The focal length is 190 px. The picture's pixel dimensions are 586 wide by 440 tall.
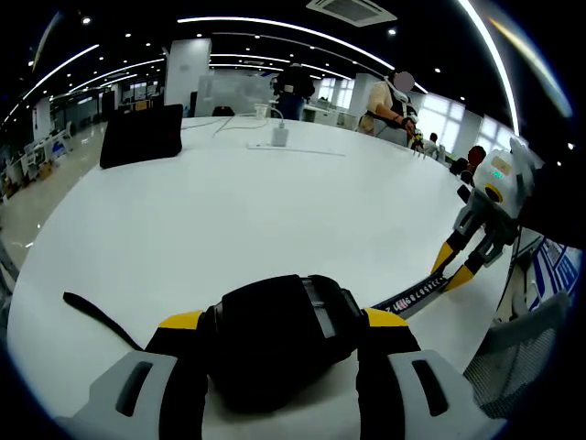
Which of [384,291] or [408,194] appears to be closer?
[384,291]

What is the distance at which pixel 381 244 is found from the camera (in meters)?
0.256

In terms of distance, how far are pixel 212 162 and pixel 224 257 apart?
0.265 m

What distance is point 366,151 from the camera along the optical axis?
2.408ft

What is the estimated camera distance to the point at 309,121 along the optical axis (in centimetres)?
320.1

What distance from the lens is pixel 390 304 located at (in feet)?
0.486

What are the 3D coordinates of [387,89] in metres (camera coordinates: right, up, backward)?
(0.774, 1.051, -1.110)

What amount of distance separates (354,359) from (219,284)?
0.140m

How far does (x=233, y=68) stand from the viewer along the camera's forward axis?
4848mm

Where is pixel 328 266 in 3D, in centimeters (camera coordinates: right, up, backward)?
(4.3, -4.8, -20.9)

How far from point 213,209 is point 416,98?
23.569 ft

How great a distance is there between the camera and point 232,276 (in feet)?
0.583

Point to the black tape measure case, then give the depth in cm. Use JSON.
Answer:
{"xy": [279, 335], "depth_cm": 6.3}

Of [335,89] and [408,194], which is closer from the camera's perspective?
[408,194]

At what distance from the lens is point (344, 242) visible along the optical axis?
9.71 inches

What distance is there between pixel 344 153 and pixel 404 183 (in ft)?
0.736

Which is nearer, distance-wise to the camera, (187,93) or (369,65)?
(187,93)

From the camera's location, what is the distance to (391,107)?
3.946 ft
